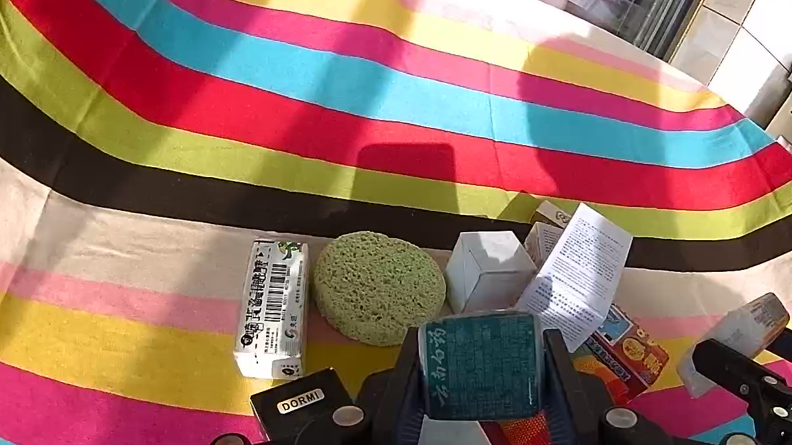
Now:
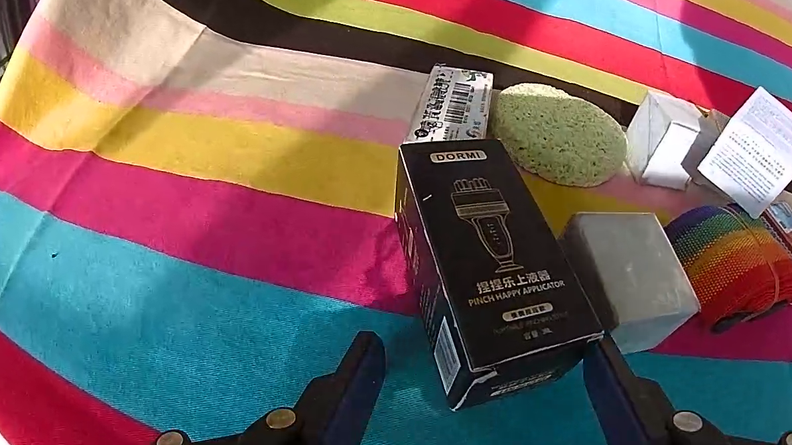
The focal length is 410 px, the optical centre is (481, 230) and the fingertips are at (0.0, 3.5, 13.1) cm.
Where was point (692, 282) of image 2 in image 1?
out of view
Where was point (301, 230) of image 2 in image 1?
[173, 438]
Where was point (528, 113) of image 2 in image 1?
[346, 277]
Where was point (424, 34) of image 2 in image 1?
[251, 173]
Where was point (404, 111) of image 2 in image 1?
[236, 288]
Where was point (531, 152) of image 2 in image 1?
[349, 327]
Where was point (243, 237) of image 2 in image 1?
out of view
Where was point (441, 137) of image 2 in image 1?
[263, 344]
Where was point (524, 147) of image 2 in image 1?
[342, 322]
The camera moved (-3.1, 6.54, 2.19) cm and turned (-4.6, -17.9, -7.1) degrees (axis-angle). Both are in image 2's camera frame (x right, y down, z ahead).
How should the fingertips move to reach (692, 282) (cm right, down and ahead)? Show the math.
In image 1: out of view, so can't triangulate
Depth by eye: about 15.8 cm
Right of the camera: about 9.1 cm
Down from the camera: about 2.2 cm
From the fingertips = (right, down, depth) - fingertips = (9.1, 2.2, 15.8) - (0.0, 3.5, 13.1) = (9.1, -1.3, 2.7) cm
Would closing now pinch that exact spot? no
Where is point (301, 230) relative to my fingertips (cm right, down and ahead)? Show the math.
In image 1: (173, 438)
Lens distortion: too large to triangulate
Depth by eye: about 14.8 cm
Right of the camera: about -7.0 cm
Down from the camera: about 0.0 cm
From the fingertips = (right, down, depth) - fingertips = (-7.0, 0.0, 14.8) - (0.0, 3.5, 13.1) = (-7.0, -3.5, 1.7) cm
Would closing now pinch that exact spot? no
